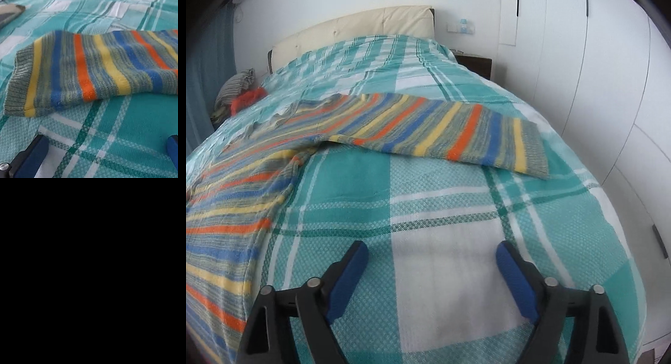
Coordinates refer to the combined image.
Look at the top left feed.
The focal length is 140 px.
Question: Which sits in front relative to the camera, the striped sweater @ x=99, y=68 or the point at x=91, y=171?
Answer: the point at x=91, y=171

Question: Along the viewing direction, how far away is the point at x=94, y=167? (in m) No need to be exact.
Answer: about 0.08 m

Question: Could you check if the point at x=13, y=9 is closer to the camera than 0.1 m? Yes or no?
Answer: no

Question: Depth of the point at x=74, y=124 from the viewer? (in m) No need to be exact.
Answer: about 0.10 m

